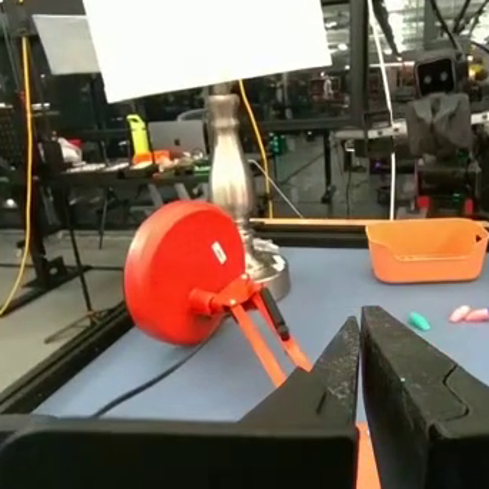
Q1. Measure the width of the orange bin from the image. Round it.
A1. Roughly 0.15 m.

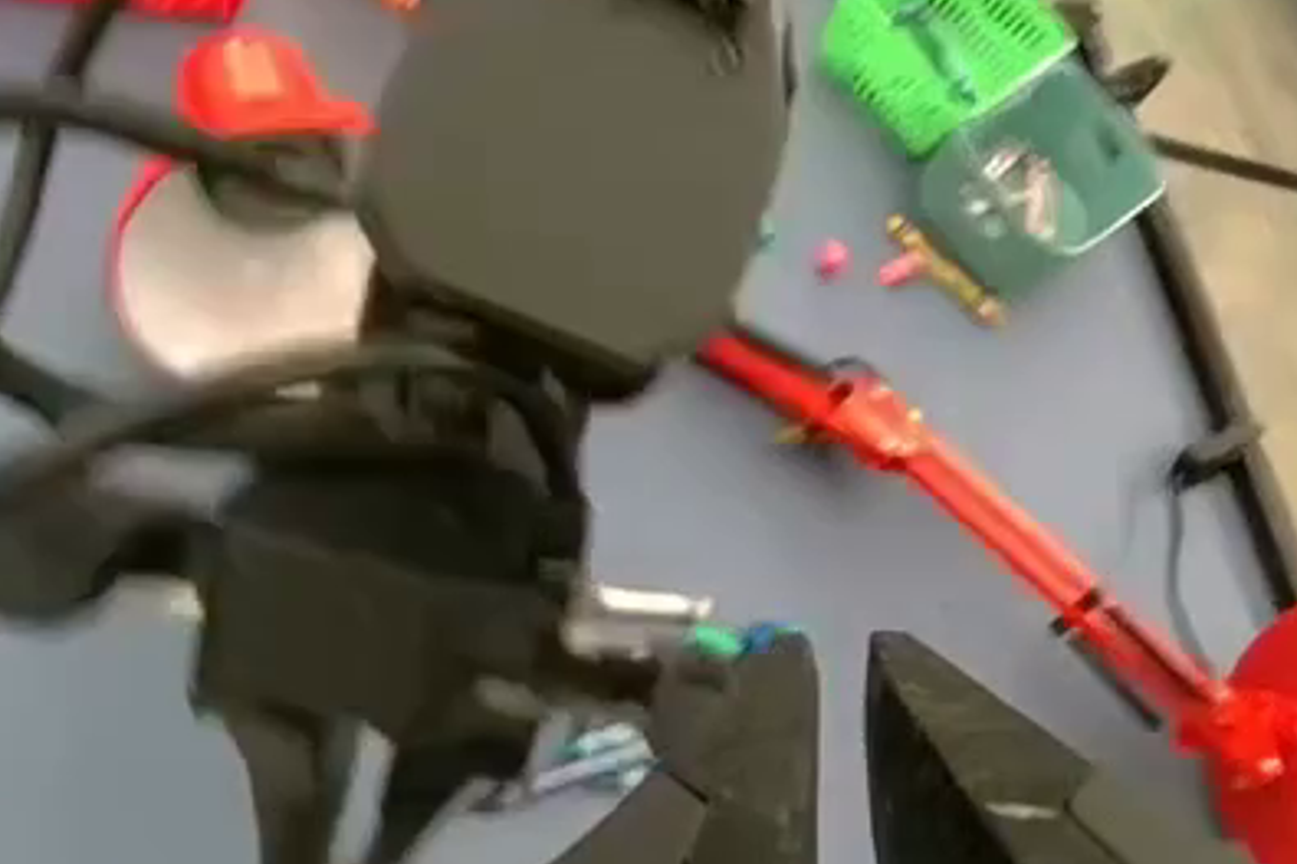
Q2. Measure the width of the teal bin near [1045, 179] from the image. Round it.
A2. Roughly 0.11 m.

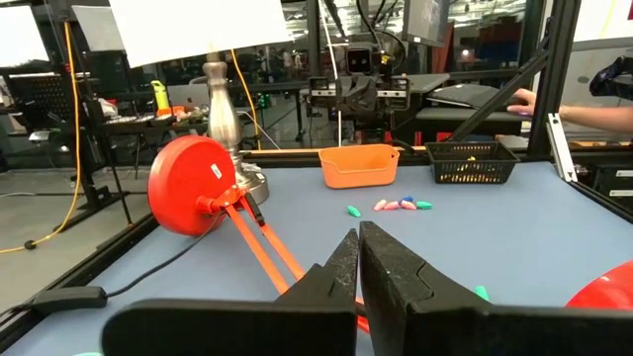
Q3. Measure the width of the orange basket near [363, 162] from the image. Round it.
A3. Roughly 0.14 m.

